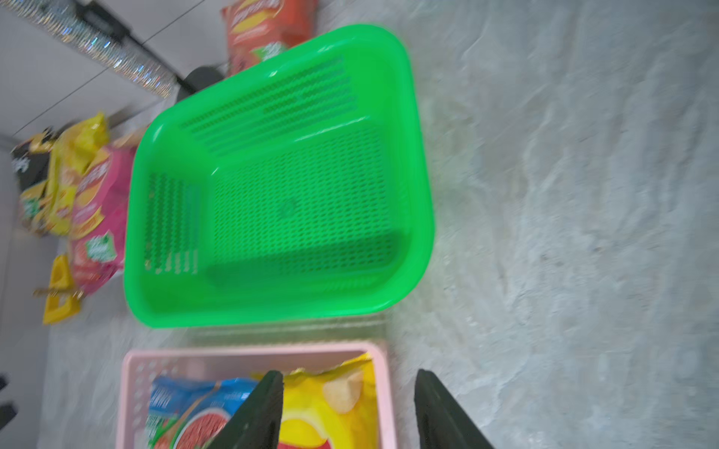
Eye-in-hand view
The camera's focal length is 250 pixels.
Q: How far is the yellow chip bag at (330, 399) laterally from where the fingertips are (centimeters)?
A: Left by 1.9cm
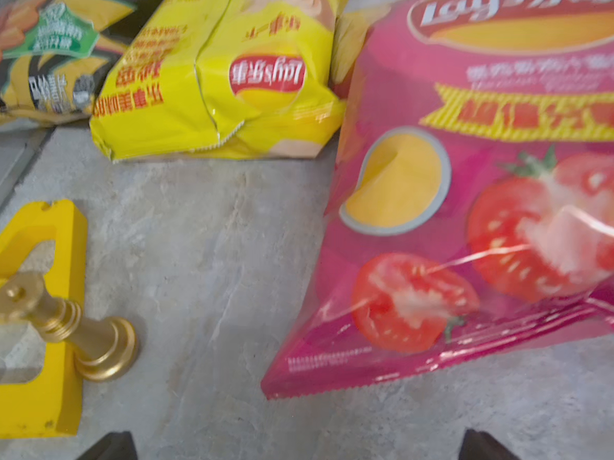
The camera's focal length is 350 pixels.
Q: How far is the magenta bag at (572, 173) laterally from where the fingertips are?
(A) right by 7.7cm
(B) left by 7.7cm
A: (A) right by 7.7cm
